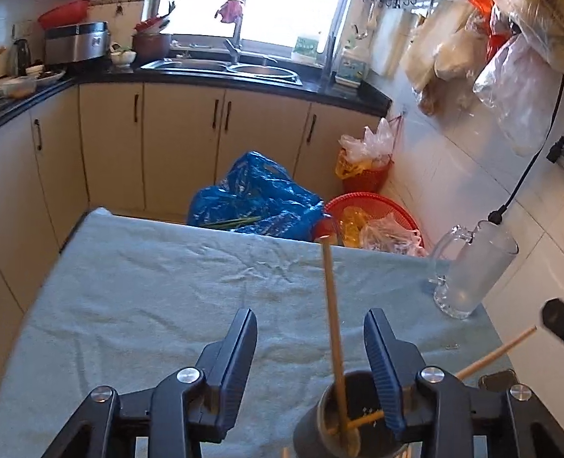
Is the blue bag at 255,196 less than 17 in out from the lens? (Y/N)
N
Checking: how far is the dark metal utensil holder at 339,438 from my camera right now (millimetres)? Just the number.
183
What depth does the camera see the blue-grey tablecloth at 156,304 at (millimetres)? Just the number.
347
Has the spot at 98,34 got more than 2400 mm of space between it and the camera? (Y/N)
N
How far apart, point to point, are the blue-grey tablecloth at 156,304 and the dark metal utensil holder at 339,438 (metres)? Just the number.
0.263
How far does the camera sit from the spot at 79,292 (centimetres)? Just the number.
32.6
